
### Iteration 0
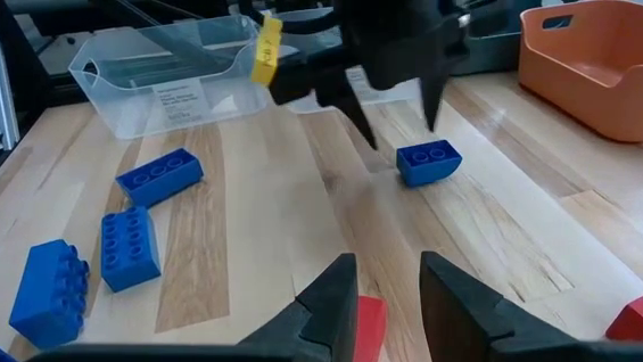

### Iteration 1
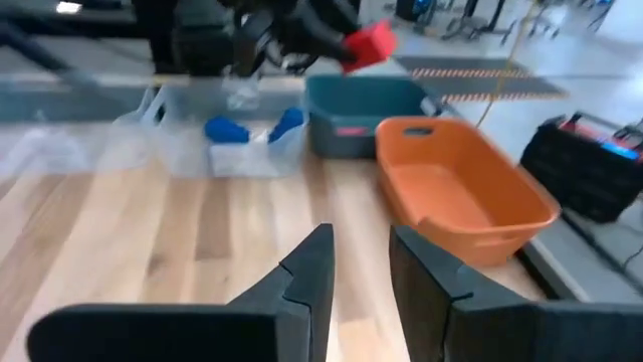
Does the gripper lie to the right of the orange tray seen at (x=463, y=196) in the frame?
No
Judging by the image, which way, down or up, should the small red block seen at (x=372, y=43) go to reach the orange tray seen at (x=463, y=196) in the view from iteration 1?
Down
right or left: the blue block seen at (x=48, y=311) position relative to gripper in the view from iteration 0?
Left
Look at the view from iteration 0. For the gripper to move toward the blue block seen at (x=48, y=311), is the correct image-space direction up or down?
Down
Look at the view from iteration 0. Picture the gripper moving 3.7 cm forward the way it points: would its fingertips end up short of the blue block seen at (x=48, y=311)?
Yes
